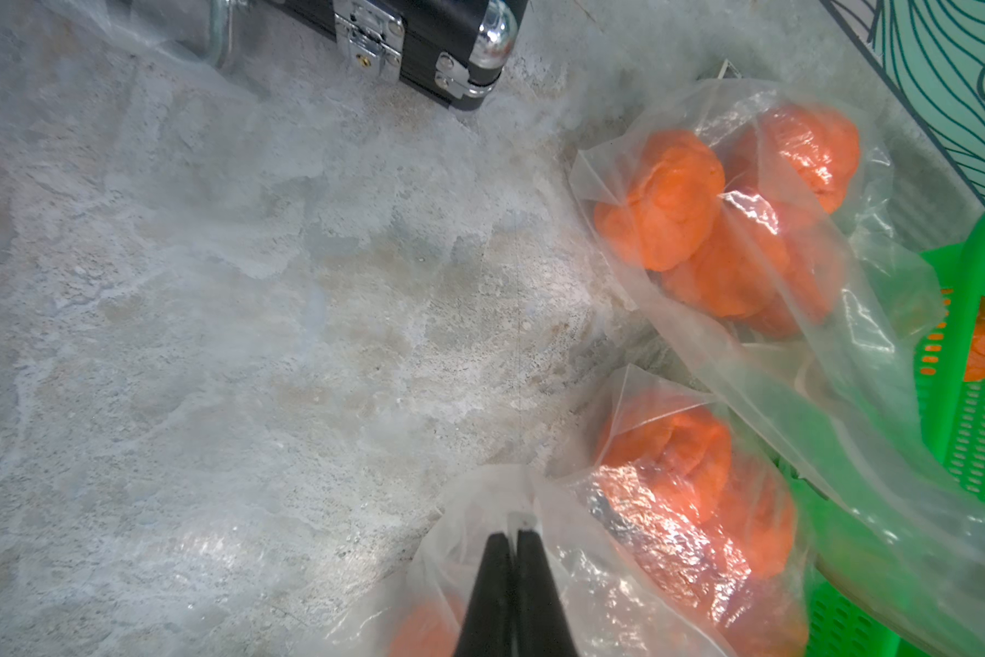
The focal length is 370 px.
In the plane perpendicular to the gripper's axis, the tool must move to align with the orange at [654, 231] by 7.2 cm to the right and 4.8 cm up.
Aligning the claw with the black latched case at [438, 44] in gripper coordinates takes 2.9 cm to the left and 11.8 cm up.
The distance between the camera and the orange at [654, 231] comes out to 18.4 cm.
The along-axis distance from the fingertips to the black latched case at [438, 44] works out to 11.6 cm.
